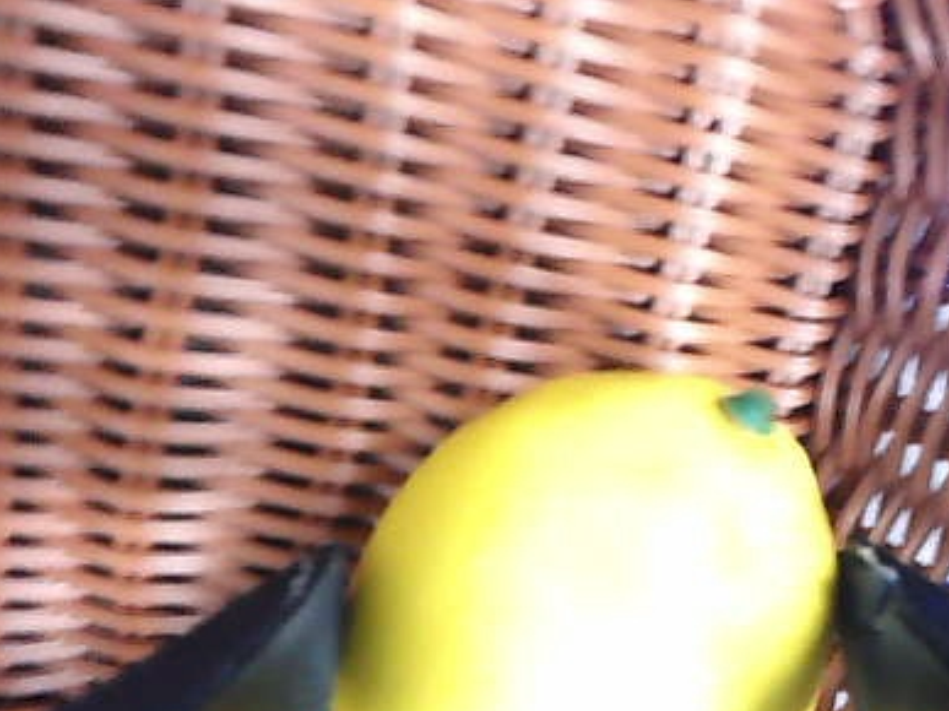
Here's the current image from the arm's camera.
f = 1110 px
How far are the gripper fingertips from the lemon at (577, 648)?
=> 1.1 cm
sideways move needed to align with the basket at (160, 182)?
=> left: 5.5 cm
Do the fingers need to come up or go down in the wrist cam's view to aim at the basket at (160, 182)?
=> up
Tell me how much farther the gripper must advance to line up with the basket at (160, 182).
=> 3.3 cm
